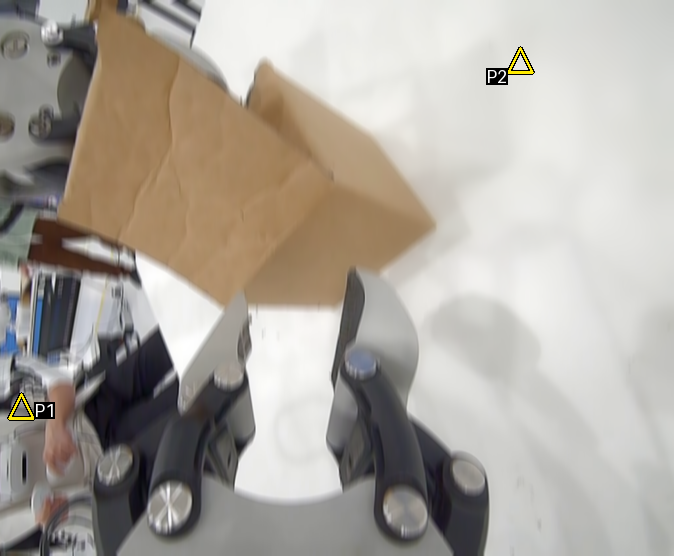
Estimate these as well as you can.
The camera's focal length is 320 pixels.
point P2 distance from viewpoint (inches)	5.7
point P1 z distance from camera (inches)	31.3
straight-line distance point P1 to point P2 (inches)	51.6
